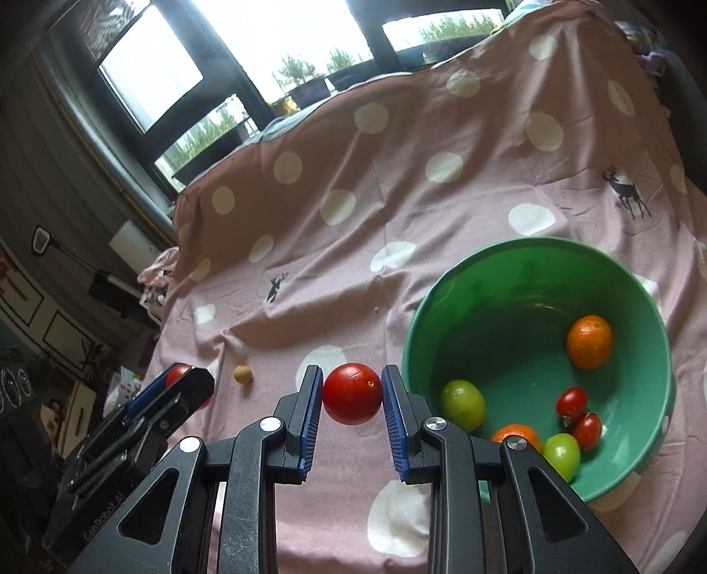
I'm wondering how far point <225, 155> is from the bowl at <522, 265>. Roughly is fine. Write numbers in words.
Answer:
one thousand three hundred forty-five millimetres
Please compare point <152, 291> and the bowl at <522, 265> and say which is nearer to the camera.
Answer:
the bowl at <522, 265>
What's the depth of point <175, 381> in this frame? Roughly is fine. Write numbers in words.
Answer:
one hundred nine millimetres
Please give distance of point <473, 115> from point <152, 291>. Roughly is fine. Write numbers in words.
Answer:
nine hundred nineteen millimetres
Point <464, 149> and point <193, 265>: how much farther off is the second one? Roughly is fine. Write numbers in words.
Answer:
two hundred thirty-nine millimetres
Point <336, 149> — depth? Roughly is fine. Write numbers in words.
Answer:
four hundred sixty-six millimetres
